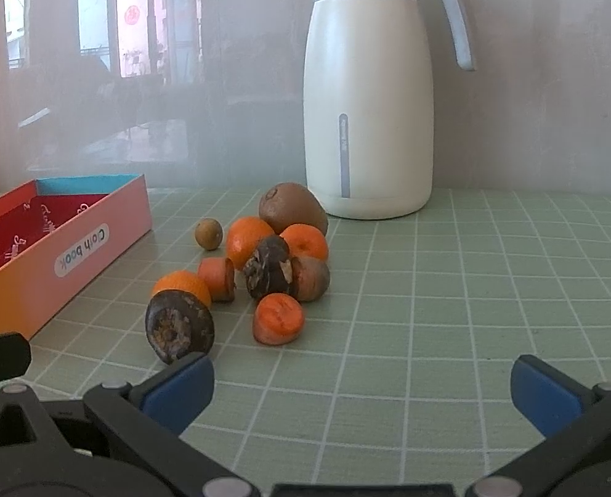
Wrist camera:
the table at (560, 288) observed depth ... 29.0 cm
range to the white jug at (369, 90) ... 38.1 cm
the surface at (123, 200) depth from viewpoint ... 39.9 cm
distance from camera to the surface at (326, 147) ... 41.6 cm
the surface at (315, 174)/the surface at (102, 102) closer to camera ... The surface at (315, 174)
the surface at (352, 121) observed depth ... 39.2 cm
